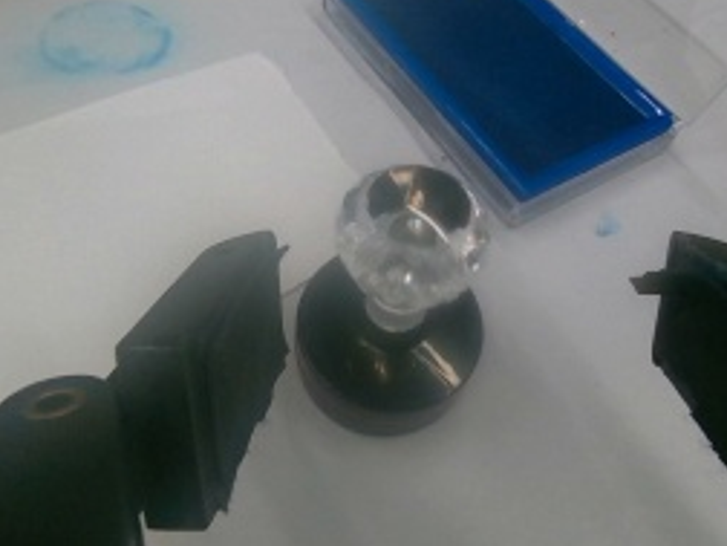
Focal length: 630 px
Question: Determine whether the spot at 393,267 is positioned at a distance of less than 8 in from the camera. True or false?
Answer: True

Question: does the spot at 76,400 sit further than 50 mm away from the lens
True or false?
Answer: True

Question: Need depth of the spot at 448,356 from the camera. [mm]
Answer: Close to 171 mm.

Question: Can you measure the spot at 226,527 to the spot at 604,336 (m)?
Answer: About 0.13 m, straight-line.

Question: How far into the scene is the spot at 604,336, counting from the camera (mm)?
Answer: Estimated at 204 mm.

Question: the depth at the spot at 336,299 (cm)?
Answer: Roughly 17 cm.

